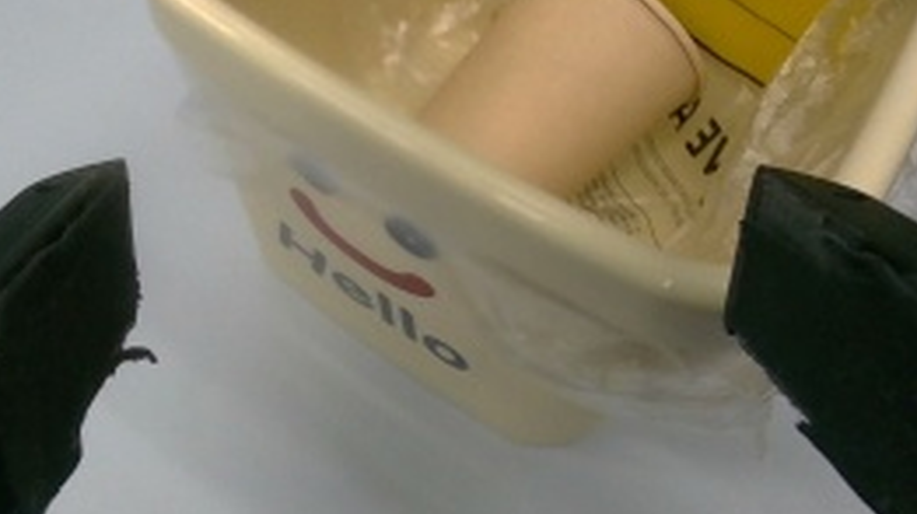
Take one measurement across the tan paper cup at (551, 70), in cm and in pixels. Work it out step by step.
Physical span ≈ 5.8 cm
Edge pixels: (495, 26), (639, 138)
Span in the image = √((639 − 495)² + (138 − 26)²) = 182 px
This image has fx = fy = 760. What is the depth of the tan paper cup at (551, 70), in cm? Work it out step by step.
Depth = focal length × physical span ÷ span in the image = 760 × 5.8 ÷ 182 = 24.2 cm
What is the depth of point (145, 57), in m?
0.338
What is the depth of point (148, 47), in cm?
34.1
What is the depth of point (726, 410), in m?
0.162
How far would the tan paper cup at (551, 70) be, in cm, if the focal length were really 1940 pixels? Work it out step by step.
Depth = focal length × physical span ÷ span in the image = 1940 × 5.8 ÷ 182 = 61.8 cm
